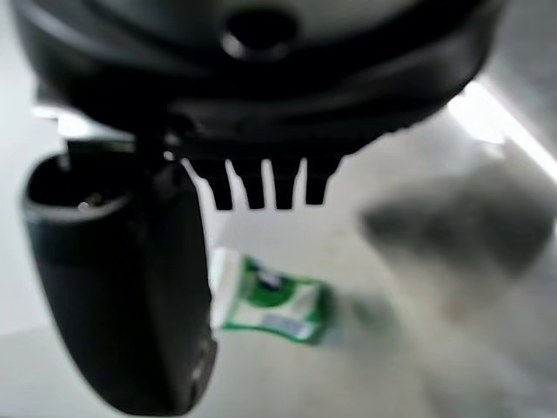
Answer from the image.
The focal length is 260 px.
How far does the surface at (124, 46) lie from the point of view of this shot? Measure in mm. 46 millimeters
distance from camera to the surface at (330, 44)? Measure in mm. 51 millimeters
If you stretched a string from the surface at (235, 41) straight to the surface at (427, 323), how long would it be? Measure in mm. 148 millimeters
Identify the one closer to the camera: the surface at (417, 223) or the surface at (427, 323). The surface at (427, 323)
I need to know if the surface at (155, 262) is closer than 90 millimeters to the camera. Yes
